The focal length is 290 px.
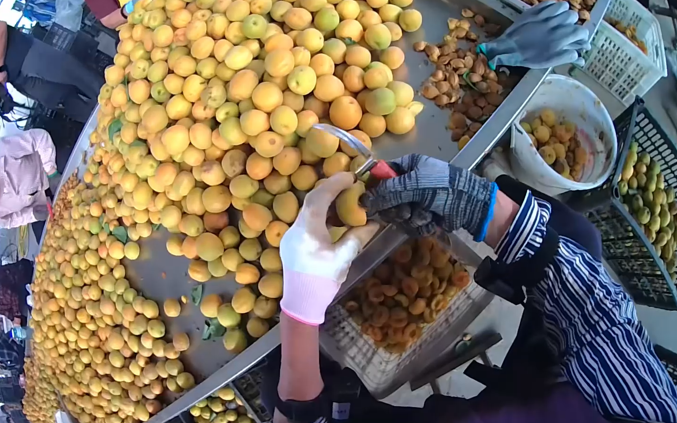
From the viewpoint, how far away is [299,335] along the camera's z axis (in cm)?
28.0

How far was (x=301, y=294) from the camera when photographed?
0.271 metres

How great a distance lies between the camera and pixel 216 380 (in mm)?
427

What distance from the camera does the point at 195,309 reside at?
0.530m

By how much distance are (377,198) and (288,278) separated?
0.390 feet

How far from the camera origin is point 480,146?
1.160 feet

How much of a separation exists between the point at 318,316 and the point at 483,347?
2.097 feet

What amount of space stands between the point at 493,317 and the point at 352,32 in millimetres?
792

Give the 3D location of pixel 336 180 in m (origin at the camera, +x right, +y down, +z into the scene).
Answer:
(-0.002, -0.030, 0.275)

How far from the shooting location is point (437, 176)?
25.3 centimetres

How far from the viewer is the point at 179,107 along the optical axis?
1.432 feet

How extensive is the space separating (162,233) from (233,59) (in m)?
0.430

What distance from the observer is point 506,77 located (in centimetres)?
38.8

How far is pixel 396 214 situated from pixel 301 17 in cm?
36.9

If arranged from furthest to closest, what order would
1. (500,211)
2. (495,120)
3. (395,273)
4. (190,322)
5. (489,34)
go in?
(395,273) > (190,322) > (489,34) > (495,120) > (500,211)

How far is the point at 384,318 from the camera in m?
0.711

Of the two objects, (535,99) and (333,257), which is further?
(535,99)

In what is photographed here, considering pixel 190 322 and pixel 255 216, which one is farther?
pixel 190 322

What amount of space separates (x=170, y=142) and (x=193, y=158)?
0.173 feet

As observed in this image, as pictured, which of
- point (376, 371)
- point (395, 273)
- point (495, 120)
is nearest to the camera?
point (495, 120)

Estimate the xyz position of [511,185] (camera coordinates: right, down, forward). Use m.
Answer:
(0.384, -0.056, 0.556)

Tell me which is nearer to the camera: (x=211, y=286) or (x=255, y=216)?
(x=255, y=216)

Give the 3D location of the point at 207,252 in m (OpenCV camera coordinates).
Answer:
(-0.227, 0.072, 0.463)
